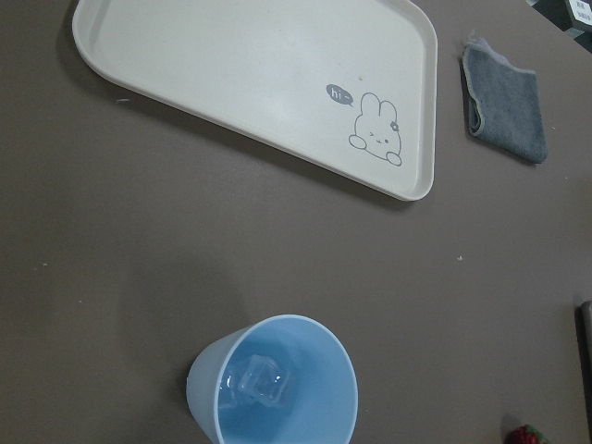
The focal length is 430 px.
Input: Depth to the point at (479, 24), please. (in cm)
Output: 52.2 centimeters
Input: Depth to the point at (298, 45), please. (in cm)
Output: 36.6 centimeters
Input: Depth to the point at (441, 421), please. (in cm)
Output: 35.0 centimeters
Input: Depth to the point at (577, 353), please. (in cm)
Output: 46.6 centimeters
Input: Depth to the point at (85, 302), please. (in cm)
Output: 24.3 centimeters
